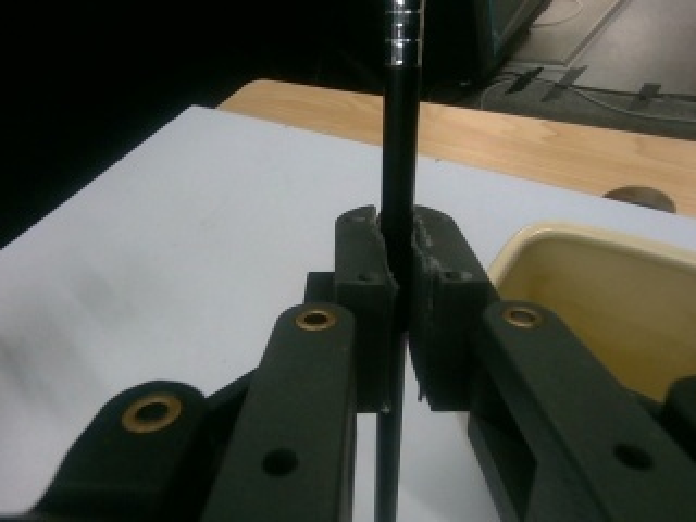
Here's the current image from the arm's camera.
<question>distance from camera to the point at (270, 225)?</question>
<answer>16.4 inches</answer>
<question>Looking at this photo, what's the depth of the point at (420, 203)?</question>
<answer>14.8 inches</answer>
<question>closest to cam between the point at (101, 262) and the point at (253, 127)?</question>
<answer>the point at (101, 262)</answer>
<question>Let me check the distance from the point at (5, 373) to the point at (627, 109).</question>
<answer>64.3 inches</answer>
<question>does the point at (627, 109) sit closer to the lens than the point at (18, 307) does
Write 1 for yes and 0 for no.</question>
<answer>0</answer>
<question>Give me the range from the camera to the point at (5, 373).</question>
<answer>15.5 inches</answer>
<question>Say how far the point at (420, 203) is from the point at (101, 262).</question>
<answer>12.3 inches</answer>
